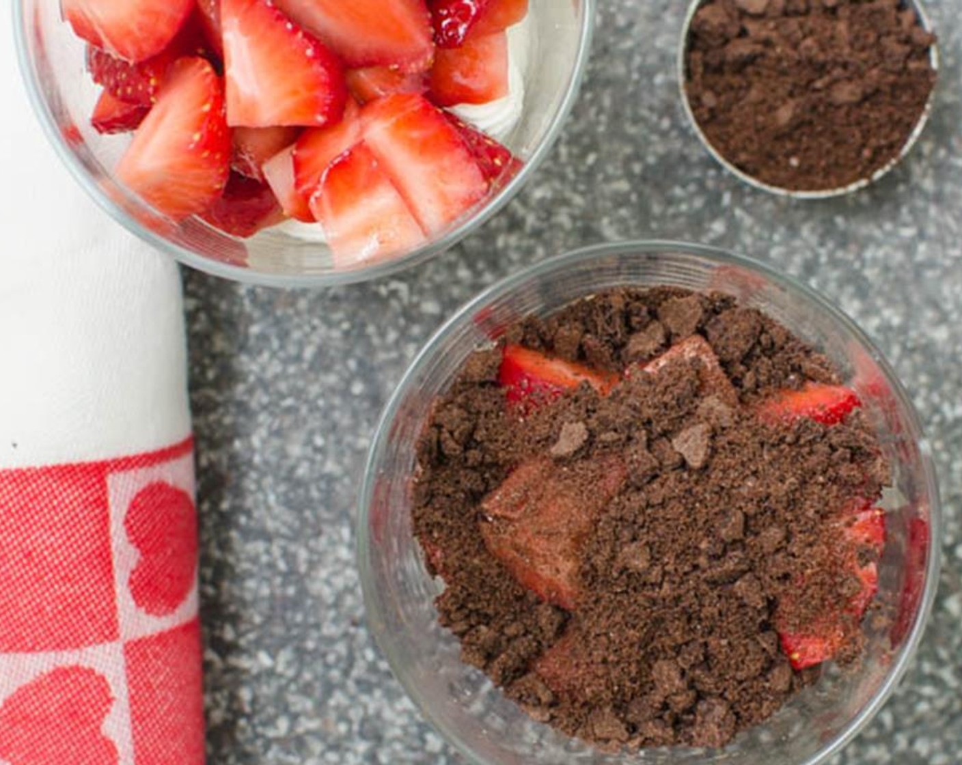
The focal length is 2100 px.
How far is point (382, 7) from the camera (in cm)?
31.4
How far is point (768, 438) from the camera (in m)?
0.33
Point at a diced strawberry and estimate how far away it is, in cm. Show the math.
Location: (182, 145)
Edges: (167, 214), (201, 60)
Size in pixels = sqrt((201 - 167)^2 + (214 - 60)^2) = 158 px
True size: about 2.4 cm
Distance from the camera = focal length * true size / size in pixels = 2100 * 2.4 / 158 = 31.9 cm
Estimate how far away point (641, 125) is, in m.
0.38
